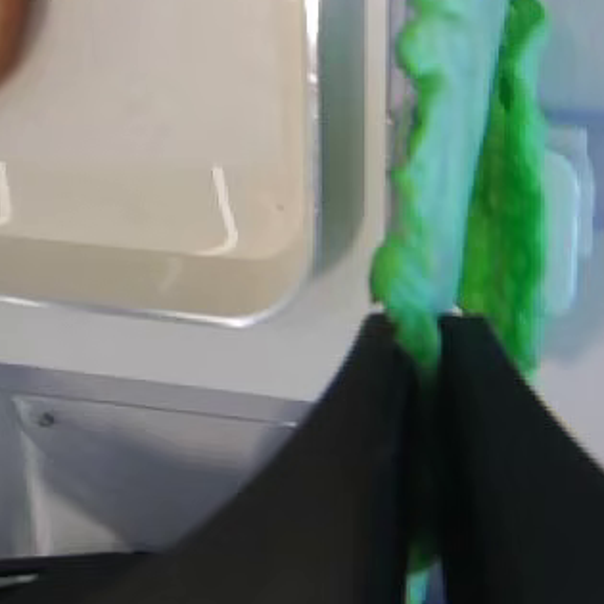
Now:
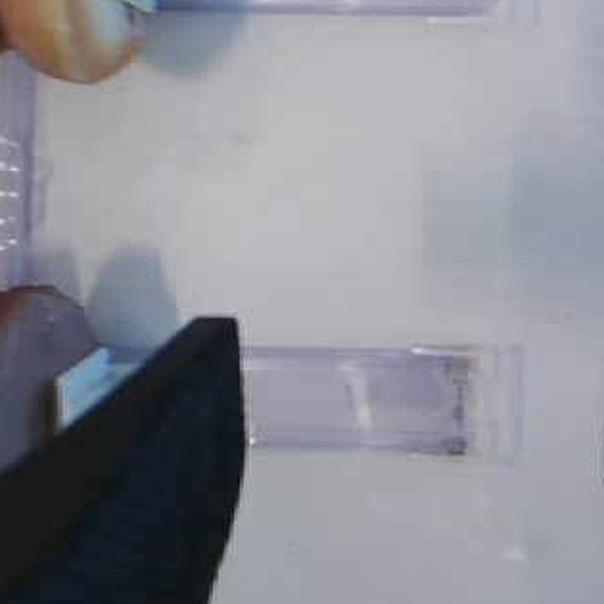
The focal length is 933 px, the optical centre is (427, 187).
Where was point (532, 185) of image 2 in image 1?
out of view
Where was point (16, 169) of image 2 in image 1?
out of view
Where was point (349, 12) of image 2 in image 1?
out of view
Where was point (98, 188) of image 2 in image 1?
out of view
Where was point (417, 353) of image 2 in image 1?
out of view
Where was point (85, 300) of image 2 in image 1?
out of view
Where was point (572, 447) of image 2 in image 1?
out of view
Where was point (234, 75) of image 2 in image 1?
out of view
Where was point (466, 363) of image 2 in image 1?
out of view
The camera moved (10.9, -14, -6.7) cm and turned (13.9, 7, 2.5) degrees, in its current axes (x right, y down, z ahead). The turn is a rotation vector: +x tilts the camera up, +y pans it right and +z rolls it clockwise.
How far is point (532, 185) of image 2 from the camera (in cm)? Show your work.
In image 1: out of view, so can't triangulate
Depth ≈ 31.5 cm
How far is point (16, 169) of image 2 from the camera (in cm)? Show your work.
In image 1: out of view, so can't triangulate
Depth ≈ 31.8 cm
